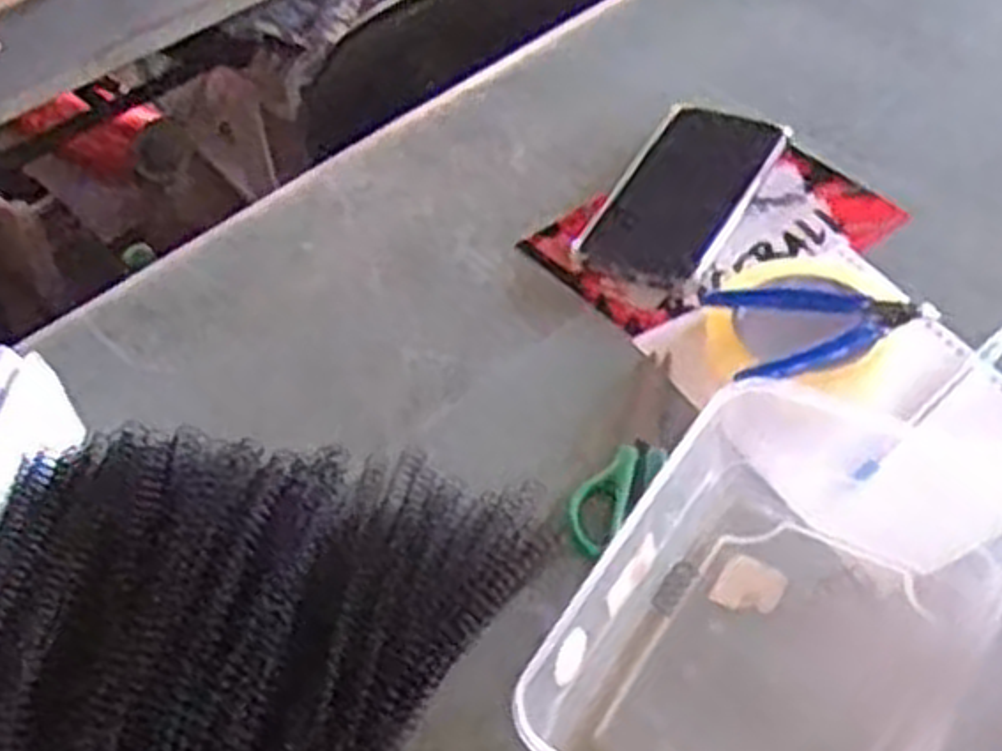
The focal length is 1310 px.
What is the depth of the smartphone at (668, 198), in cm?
82.3
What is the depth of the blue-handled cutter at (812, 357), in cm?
72.8
